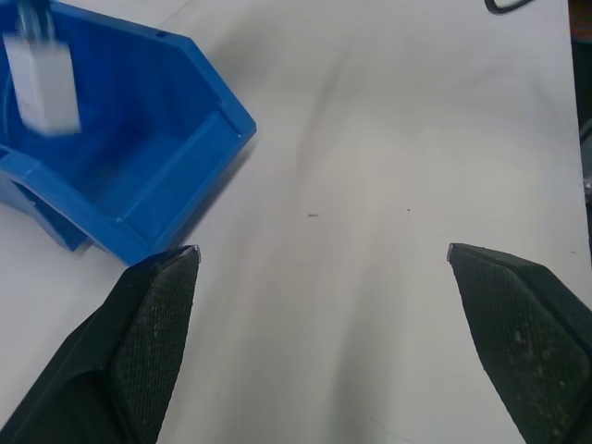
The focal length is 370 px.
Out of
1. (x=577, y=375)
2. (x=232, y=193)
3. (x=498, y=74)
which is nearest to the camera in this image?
(x=577, y=375)

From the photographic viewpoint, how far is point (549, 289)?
0.228 ft

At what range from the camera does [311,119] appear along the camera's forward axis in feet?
0.918

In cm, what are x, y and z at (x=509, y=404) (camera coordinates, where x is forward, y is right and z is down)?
(7.5, 4.5, 3.8)

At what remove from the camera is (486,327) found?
0.084 metres

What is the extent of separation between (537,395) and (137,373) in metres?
0.073

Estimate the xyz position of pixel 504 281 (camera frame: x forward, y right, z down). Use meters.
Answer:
(0.077, 0.044, 0.012)

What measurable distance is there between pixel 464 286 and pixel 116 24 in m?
0.242

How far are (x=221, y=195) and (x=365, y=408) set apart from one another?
0.147 metres

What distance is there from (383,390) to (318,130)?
0.182 metres

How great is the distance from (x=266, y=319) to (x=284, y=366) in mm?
26

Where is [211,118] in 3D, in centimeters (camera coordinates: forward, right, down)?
(21.3, -5.0, -6.1)

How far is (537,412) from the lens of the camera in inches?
2.62

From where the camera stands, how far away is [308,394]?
17.0cm

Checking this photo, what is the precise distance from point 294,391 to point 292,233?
8.9 cm

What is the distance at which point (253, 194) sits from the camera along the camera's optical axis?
0.235 metres

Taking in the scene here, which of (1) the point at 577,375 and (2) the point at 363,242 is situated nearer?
(1) the point at 577,375

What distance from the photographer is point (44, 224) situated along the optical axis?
185 mm

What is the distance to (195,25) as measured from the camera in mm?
353

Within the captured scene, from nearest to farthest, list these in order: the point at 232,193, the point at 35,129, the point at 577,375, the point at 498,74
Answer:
the point at 577,375
the point at 35,129
the point at 232,193
the point at 498,74

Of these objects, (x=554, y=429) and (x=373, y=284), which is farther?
(x=373, y=284)

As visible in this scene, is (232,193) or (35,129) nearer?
(35,129)

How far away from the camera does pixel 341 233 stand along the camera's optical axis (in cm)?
22.2
